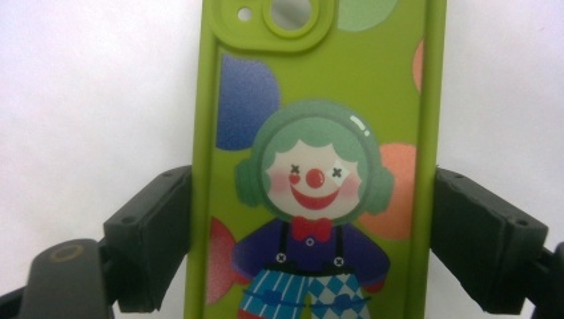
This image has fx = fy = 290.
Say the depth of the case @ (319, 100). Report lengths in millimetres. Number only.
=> 79
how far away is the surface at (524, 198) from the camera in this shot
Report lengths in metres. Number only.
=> 0.113
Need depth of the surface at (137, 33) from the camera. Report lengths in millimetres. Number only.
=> 121
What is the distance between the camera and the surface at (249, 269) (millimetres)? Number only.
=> 81
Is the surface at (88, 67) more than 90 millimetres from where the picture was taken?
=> Yes.
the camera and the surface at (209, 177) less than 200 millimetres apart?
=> Yes.
